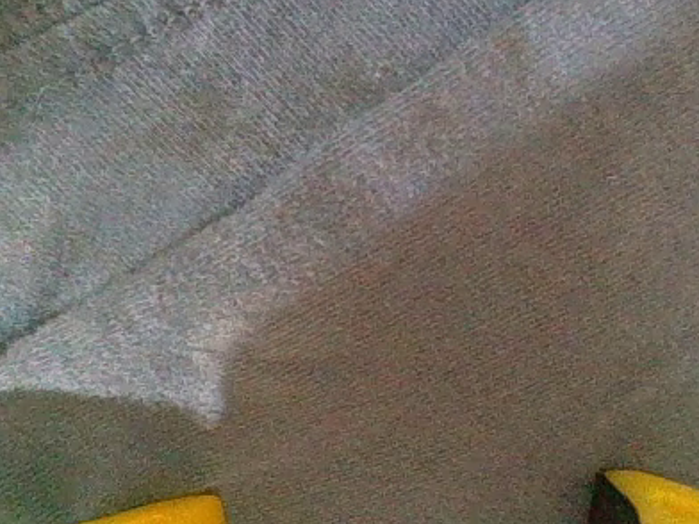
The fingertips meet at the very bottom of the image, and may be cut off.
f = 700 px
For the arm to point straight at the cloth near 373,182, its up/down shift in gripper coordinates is 4 centimetres up.
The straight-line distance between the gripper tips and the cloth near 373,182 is 5 centimetres.
